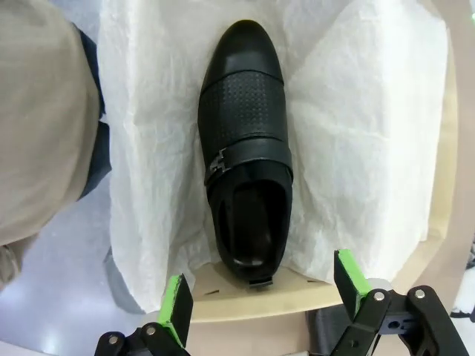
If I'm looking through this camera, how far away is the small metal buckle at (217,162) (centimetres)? 22.8 centimetres
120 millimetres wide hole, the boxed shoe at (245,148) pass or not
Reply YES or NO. YES
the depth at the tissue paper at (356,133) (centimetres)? 22.1 centimetres
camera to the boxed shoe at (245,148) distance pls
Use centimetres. 22.0 centimetres
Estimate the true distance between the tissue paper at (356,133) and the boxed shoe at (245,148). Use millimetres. 101 millimetres
